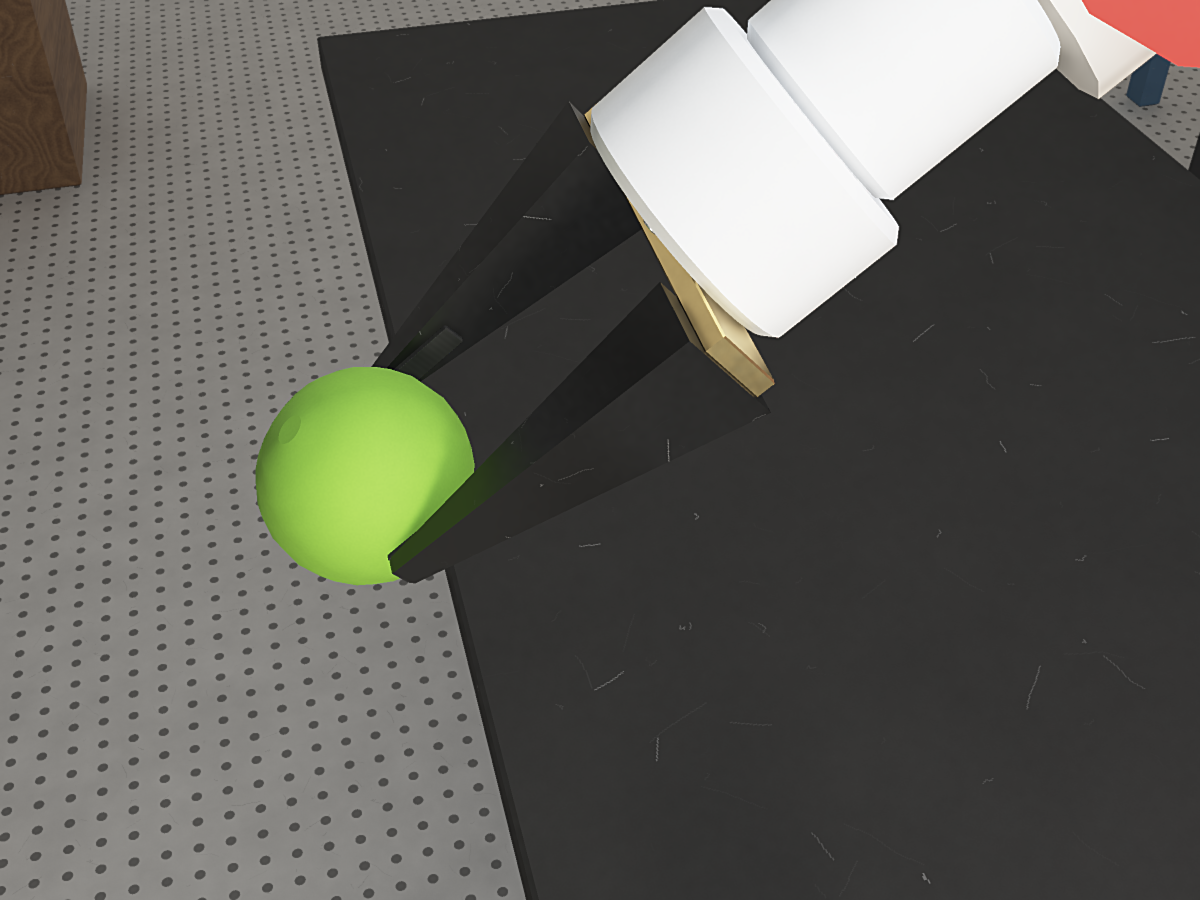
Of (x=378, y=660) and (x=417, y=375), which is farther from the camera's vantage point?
(x=378, y=660)

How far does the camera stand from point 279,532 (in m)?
0.363

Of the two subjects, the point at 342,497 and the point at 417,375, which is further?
the point at 417,375

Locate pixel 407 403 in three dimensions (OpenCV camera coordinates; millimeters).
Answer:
(-51, -12, 361)

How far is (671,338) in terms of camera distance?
1.012 ft

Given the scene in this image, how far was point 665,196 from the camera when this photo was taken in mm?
313

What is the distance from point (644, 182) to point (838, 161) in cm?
4.4

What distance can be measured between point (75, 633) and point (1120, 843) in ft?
3.776

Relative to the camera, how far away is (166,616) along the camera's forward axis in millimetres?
1418

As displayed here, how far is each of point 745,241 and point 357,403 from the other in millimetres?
112

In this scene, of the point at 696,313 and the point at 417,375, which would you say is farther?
the point at 417,375

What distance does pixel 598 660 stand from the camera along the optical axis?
58.1 centimetres

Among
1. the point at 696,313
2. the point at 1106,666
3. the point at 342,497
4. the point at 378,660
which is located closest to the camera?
the point at 696,313

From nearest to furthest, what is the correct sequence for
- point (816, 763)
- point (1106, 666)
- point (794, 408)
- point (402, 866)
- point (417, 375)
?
point (417, 375)
point (816, 763)
point (1106, 666)
point (794, 408)
point (402, 866)

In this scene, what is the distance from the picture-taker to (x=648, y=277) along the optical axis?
2.646 ft

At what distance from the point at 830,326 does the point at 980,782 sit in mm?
308

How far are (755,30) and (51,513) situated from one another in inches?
54.74

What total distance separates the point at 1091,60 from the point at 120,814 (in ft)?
3.783

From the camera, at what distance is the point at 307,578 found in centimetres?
145.9

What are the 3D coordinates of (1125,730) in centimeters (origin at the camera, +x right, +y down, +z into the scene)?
(21.1, 11.3, 55.1)

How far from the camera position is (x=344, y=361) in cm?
175.6

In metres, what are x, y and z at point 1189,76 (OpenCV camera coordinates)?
(1.024, -0.649, 2.382)

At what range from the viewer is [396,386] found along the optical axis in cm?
36.5
